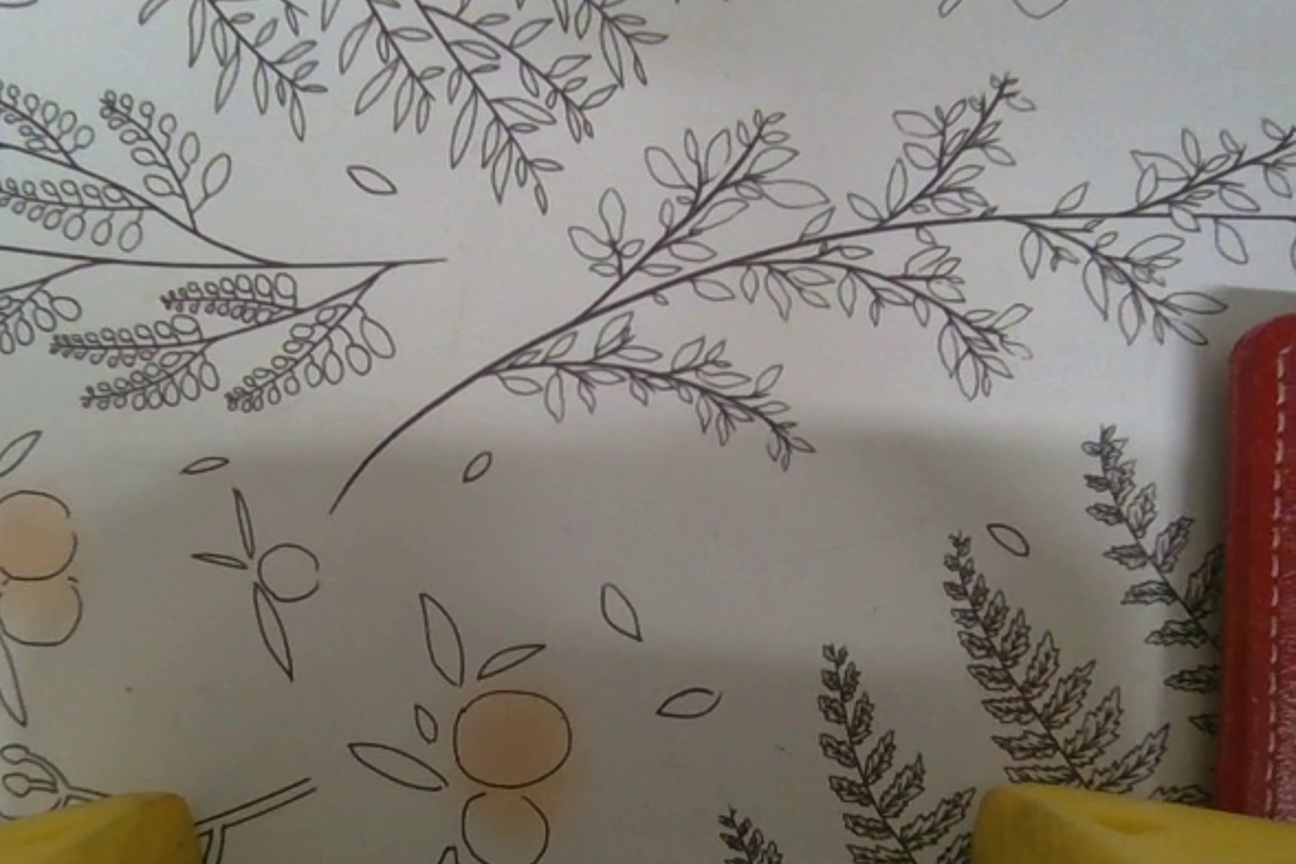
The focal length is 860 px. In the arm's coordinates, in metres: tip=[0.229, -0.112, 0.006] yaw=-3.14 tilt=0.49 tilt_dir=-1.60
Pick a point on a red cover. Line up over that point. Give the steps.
Red cover: pixel (1259, 579)
Going straight down, the gripper lands at: (615, 816)
Error right in the picture ≈ 0.066 m
Error up in the picture ≈ 0.025 m
Picture right, in the arm's axes = (cos(yaw), sin(yaw)) = (cos(-3.14), sin(-3.14)) = (-1.000, -0.002)
Picture up, in the arm's axes = (-sin(yaw), cos(yaw)) = (0.002, -1.000)
Move = error right × picture right + error up × picture up = 0.066 × (-1.000, -0.002) + 0.025 × (0.002, -1.000) = (-0.066, -0.025) m
New position = tip + move = (0.229, -0.112) + (-0.066, -0.025) = (0.163, -0.137) m
Distance to move = √((-0.066)² + (-0.025)²) = 0.071 m
Lined up before the move (within 0.02 m)? 0.071 ≥ 0.02, so no
